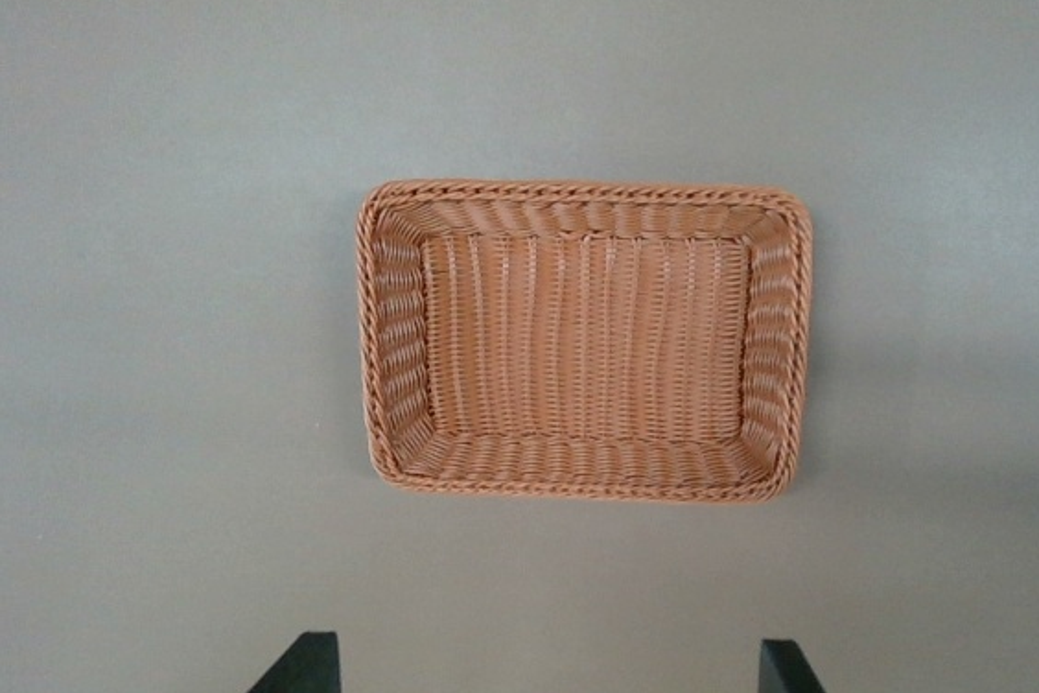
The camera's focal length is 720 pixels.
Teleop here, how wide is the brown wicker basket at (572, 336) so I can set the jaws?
10 in.
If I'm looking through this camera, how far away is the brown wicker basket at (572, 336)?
24 in.
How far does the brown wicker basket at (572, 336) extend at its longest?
14 in.
